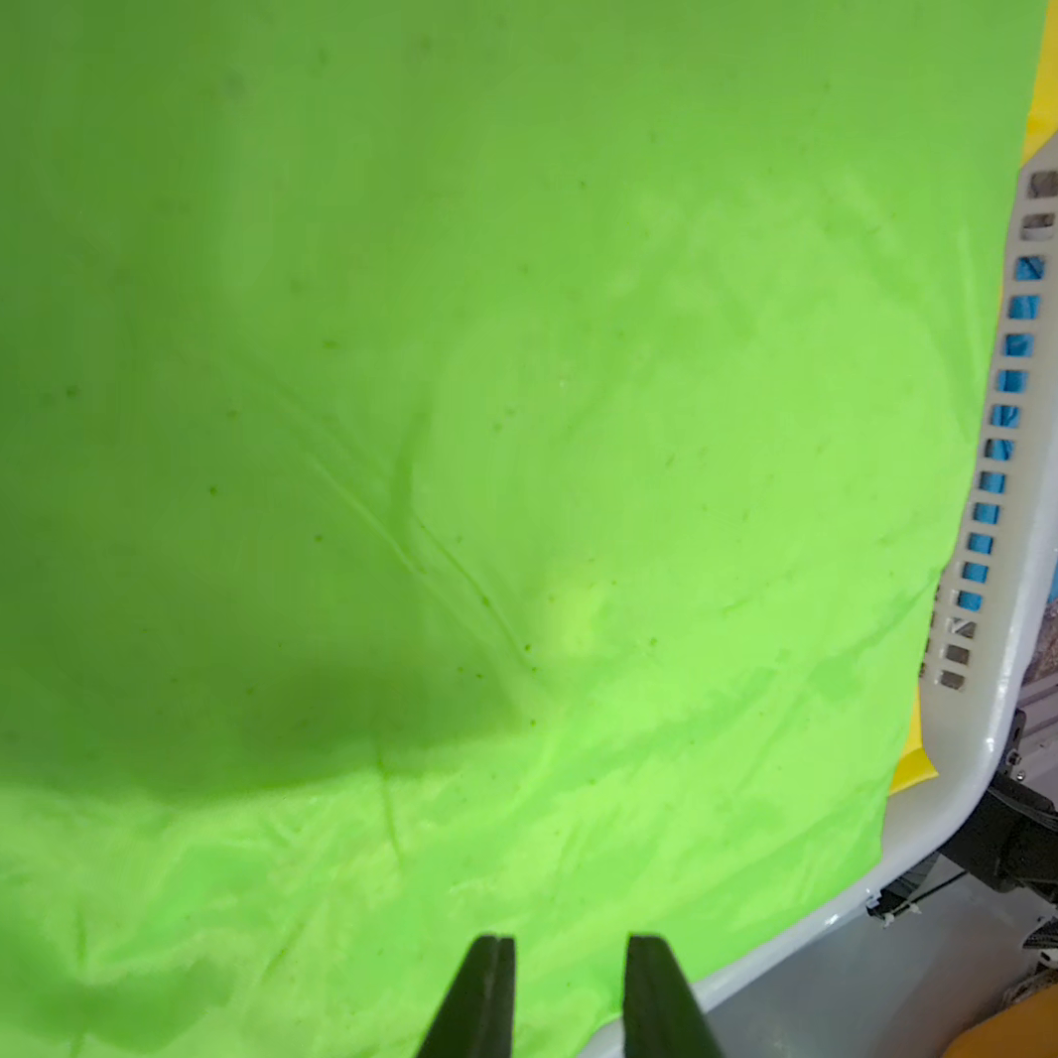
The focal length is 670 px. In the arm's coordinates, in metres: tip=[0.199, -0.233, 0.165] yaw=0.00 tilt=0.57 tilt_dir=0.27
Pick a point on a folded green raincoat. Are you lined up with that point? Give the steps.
Folded green raincoat: at (360, 414)
Where the gripper would land: (475, 829)
Error right in the picture ≈ -0.016 m
Error up in the picture ≈ 0.072 m
Picture right, in the arm's axes = (cos(yaw), sin(yaw)) = (cos(0.00), sin(0.00)) = (1.000, 0.000)
Picture up, in the arm's axes = (-sin(yaw), cos(yaw)) = (0.000, 1.000)
Move = error right × picture right + error up × picture up = -0.016 × (1.000, 0.000) + 0.072 × (0.000, 1.000) = (-0.016, 0.072) m
Target = tip + move = (0.199, -0.233) + (-0.016, 0.072) = (0.183, -0.161) m
Length of the move = √((-0.016)² + 0.072²) = 0.074 m
Lined up (within 0.02 m)? 0.074 ≥ 0.02, so no
